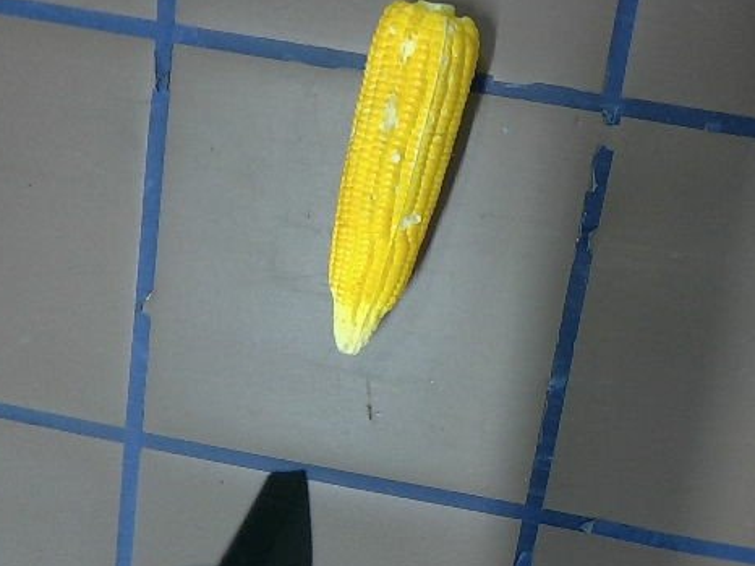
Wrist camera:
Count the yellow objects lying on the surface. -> There is one yellow object on the surface.
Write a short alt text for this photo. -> An ear of corn lies on a grayish surface marked with a grid of blue lines.
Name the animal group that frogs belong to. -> Frogs are amphibians.
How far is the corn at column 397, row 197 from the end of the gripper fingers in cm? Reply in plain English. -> About 21.5 cm.
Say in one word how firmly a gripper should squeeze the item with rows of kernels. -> Gently
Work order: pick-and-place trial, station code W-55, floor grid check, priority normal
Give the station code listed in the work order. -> W-55
